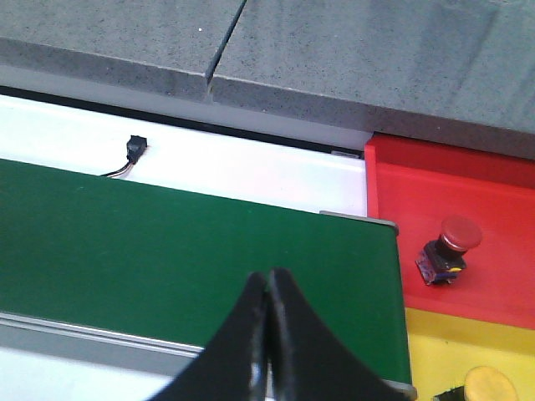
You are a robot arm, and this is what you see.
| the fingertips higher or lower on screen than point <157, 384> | Higher. |
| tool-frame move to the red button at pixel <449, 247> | 173 mm right, then 121 mm down, then 260 mm forward. |
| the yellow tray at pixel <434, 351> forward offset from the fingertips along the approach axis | 217 mm. |
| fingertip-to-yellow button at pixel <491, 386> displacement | 159 mm right, then 164 mm down, then 132 mm forward. |
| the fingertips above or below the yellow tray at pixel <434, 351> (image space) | Above. |
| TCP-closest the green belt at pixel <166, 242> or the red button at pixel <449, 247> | The green belt. |
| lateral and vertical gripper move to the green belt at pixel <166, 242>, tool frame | 90 mm left, then 98 mm down. |
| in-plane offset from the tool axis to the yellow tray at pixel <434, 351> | 155 mm right, then 208 mm down. |
